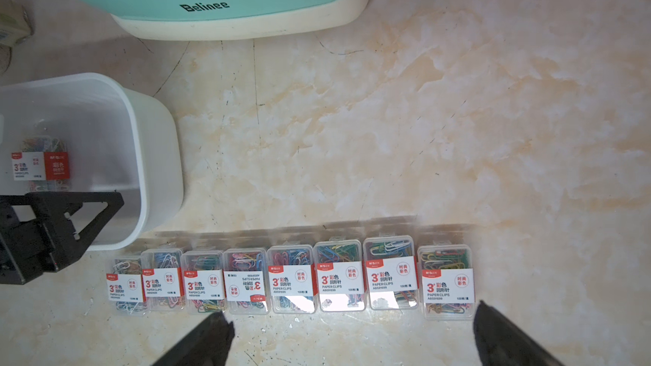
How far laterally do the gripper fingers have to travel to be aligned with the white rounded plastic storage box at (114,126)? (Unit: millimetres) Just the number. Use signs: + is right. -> -301
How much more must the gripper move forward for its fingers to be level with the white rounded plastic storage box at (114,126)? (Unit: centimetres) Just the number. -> 25
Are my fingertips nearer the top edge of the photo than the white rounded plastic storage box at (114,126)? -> no
